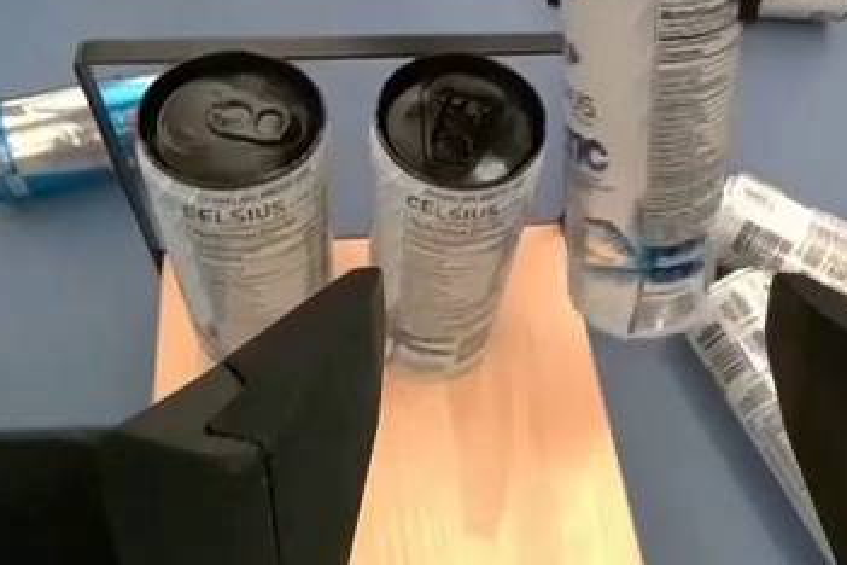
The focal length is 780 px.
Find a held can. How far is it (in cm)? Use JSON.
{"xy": [650, 109], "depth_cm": 23.4}
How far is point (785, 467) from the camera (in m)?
0.37
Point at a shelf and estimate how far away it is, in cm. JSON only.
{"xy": [462, 484], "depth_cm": 32.1}
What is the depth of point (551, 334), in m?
0.37
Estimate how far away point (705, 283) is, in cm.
28.7
